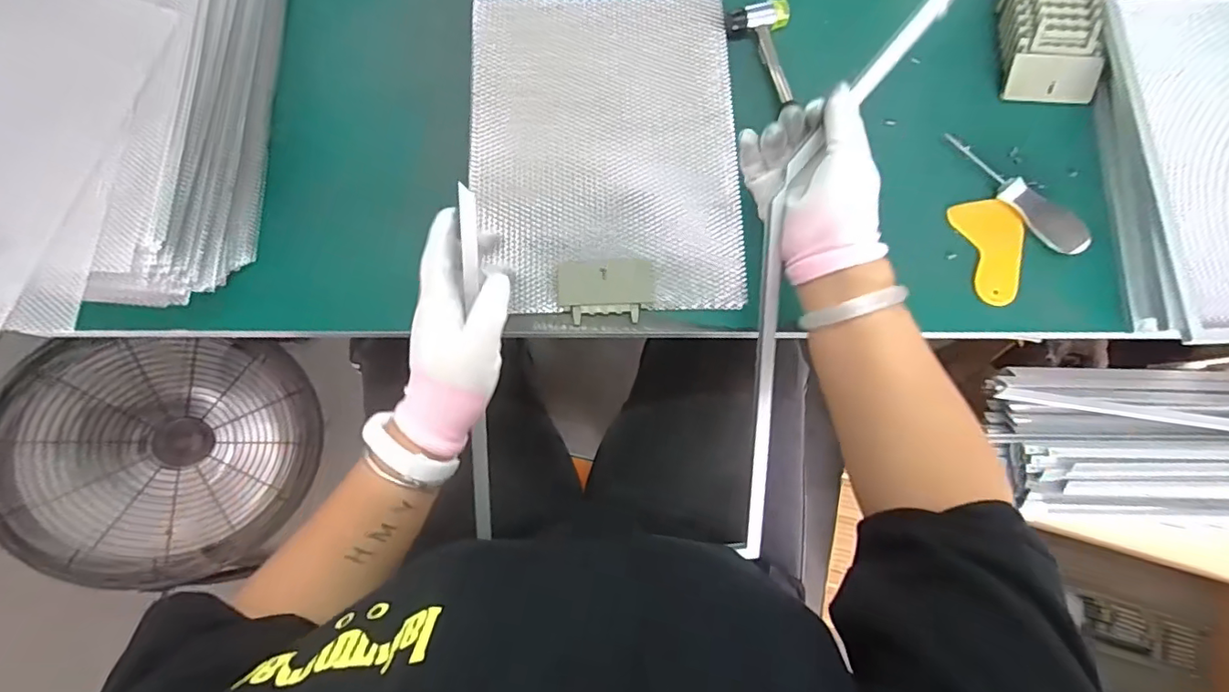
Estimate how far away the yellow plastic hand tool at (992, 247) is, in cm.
50.5
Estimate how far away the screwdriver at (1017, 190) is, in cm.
50.3
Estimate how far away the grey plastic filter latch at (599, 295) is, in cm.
49.5
